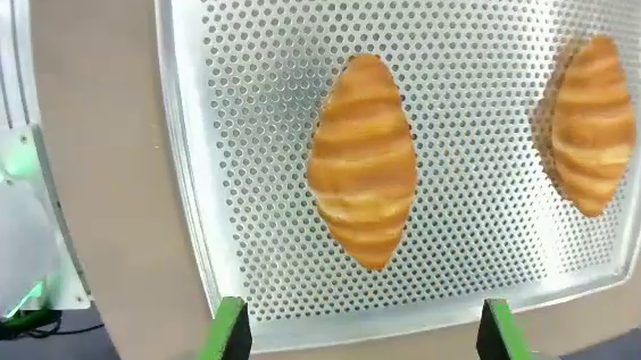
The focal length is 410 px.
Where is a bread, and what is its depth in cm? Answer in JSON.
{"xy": [361, 162], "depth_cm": 23.9}
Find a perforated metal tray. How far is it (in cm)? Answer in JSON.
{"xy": [471, 18], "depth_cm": 26.1}
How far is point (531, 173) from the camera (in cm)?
31.3
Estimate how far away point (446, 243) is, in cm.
32.2
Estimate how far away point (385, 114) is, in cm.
24.0
